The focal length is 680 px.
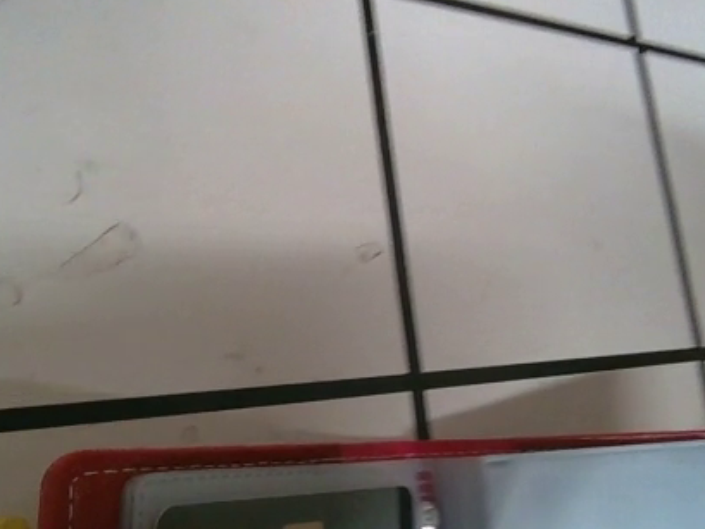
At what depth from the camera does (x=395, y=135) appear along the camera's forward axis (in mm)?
167

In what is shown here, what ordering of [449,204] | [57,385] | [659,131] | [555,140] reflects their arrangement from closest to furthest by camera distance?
[57,385] < [449,204] < [555,140] < [659,131]

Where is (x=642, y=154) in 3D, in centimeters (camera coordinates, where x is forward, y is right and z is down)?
(20.8, 8.8, -3.4)

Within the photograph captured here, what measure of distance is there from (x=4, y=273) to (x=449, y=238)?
9.7cm

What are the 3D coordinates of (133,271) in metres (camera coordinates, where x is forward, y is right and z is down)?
(0.130, -0.042, 0.001)

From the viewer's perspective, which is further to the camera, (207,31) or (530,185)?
(530,185)

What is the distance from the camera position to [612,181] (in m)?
0.199

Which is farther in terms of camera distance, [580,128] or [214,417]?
[580,128]

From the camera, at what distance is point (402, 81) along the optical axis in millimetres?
172

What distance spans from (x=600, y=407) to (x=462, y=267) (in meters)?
0.053

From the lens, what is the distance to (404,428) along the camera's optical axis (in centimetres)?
14.8

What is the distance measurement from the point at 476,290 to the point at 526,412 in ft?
0.106

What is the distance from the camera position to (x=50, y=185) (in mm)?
128

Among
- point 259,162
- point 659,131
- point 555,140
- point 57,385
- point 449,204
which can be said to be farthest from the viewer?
point 659,131

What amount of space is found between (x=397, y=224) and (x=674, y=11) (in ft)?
0.480

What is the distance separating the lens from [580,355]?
17.6 centimetres

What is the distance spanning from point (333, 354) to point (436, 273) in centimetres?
3.4

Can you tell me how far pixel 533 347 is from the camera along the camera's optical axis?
6.69 inches

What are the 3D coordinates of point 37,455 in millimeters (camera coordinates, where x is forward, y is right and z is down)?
(115, -54, 33)

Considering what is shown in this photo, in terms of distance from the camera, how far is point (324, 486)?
0.112m

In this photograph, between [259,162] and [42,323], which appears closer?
[42,323]

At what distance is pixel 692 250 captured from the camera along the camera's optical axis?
0.681ft
